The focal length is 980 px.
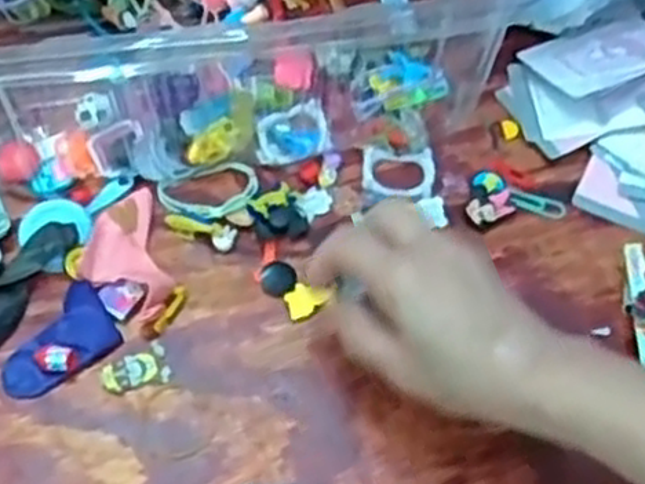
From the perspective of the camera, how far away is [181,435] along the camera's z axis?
0.498 meters

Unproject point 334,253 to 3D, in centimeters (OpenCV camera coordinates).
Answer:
(0.5, 0.5, 47.0)

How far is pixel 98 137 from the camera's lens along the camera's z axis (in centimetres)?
57.3

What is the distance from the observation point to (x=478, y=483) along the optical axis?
1.640 ft

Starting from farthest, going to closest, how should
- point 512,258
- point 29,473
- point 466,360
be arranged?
point 512,258 → point 29,473 → point 466,360

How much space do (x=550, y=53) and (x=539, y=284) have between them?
165 millimetres

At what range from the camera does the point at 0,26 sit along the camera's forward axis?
2.090 feet

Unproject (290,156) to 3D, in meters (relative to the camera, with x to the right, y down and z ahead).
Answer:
(-0.019, -0.051, 0.582)

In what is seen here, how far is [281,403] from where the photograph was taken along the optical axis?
20.29 inches

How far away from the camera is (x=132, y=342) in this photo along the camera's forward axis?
0.526 m

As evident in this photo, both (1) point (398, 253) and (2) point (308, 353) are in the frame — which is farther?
(2) point (308, 353)

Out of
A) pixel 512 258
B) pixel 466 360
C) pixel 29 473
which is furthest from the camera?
pixel 512 258

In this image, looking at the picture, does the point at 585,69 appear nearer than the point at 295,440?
No

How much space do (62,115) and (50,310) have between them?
0.402 ft

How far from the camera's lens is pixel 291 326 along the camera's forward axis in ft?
1.757

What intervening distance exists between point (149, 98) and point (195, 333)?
140 millimetres

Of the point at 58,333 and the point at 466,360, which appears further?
the point at 58,333

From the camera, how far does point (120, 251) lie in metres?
0.545

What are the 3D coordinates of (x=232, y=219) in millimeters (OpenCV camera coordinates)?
(-52, -13, 559)

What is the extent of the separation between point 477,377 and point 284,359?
132 millimetres

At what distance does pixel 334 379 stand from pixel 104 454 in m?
0.126

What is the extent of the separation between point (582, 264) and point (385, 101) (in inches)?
5.79

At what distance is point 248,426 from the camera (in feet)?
1.652
